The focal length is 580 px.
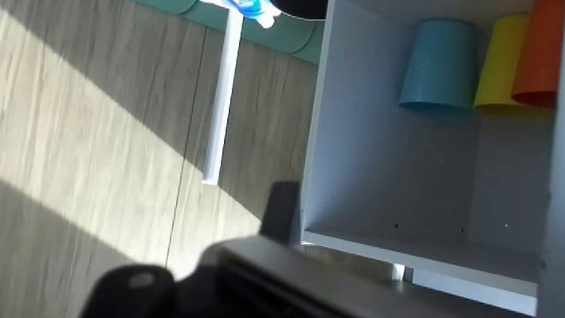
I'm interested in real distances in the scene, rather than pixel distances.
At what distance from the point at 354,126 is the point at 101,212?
7.450 feet

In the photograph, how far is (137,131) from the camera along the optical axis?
268.9cm

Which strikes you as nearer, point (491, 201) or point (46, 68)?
point (491, 201)

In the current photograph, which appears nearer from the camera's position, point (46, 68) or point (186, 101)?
point (46, 68)

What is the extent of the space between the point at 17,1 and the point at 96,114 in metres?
0.53

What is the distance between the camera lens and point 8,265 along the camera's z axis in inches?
94.65

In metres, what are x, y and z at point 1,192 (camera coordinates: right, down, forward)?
(-1.050, 0.121, 2.357)

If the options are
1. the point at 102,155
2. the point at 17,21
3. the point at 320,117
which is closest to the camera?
the point at 320,117

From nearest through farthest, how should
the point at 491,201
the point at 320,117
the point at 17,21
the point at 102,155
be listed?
the point at 320,117 → the point at 491,201 → the point at 17,21 → the point at 102,155

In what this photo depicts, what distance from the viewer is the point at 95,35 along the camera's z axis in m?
2.51

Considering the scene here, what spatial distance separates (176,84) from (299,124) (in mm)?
620

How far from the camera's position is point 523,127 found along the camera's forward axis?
639 millimetres

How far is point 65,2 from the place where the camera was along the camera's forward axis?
2.42 metres

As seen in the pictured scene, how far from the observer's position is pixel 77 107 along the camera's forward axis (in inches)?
98.38

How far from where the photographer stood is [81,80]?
98.22 inches

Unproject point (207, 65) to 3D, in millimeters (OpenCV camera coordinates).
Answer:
(-361, -458, 2890)

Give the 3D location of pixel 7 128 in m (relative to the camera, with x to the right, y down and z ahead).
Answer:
(-1.030, -0.120, 2.340)

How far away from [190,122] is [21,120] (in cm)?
73.9

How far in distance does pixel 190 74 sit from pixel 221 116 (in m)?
1.84

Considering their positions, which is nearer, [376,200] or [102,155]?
[376,200]

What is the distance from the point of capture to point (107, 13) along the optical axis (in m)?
2.53

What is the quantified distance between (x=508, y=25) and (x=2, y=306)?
7.865 ft

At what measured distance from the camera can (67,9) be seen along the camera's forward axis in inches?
95.18
